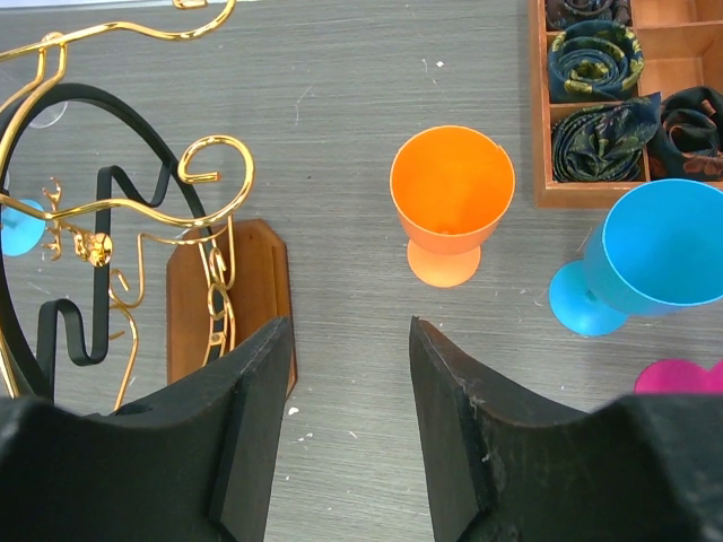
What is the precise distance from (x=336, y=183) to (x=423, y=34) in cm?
21.4

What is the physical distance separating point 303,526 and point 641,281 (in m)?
0.366

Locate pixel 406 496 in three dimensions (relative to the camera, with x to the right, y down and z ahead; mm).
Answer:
(47, 203, 407)

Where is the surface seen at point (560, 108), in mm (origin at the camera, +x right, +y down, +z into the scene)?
(198, -161, 424)

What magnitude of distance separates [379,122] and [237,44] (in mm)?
225

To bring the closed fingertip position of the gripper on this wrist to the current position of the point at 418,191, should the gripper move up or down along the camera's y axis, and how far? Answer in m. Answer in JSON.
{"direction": "up", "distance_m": 0.087}

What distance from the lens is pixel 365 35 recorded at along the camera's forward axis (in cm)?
54.0

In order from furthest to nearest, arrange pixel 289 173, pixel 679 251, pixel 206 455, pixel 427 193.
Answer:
pixel 289 173, pixel 427 193, pixel 679 251, pixel 206 455

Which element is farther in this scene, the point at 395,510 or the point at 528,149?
the point at 528,149

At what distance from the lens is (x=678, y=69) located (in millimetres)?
461

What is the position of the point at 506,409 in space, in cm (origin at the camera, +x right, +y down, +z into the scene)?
(2.5, 2.2, 7.3)

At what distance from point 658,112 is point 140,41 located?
2.035 feet

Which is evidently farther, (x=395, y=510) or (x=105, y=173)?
(x=395, y=510)

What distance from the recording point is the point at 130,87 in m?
0.580

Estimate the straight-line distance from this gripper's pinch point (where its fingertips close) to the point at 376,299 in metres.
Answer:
0.309

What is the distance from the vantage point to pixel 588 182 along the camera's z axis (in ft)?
1.332

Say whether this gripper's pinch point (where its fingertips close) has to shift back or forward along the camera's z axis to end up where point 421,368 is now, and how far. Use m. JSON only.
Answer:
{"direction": "back", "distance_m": 0.027}

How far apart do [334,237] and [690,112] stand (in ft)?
1.156

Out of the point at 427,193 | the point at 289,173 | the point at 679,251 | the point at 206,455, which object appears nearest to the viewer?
the point at 206,455

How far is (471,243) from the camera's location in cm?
31.5

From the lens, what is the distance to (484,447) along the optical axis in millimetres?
65

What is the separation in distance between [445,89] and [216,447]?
510 millimetres

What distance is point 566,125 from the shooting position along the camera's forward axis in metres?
0.415

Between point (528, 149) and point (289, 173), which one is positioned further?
point (289, 173)

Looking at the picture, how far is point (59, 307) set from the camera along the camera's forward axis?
242mm

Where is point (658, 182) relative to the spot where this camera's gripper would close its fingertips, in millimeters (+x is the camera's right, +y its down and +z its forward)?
(194, -77, 129)

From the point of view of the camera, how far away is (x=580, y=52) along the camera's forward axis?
0.442 meters
